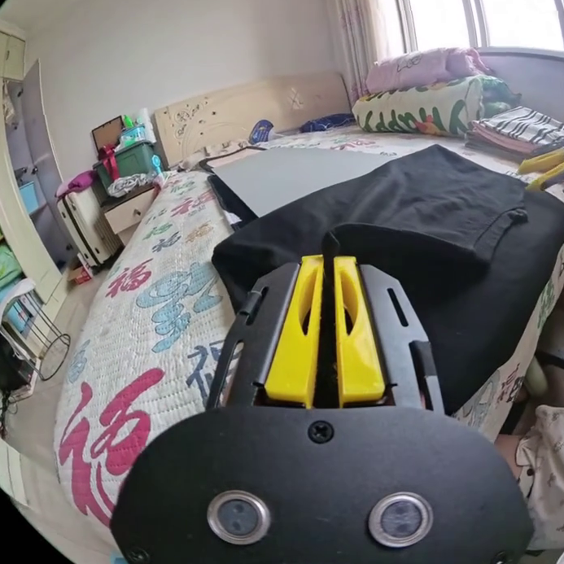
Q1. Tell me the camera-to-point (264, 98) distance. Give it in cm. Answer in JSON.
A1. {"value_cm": 340}

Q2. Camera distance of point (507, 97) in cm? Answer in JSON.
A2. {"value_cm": 100}

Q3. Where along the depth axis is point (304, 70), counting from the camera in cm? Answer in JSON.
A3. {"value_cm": 330}

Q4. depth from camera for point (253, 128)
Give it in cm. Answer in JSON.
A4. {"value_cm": 358}

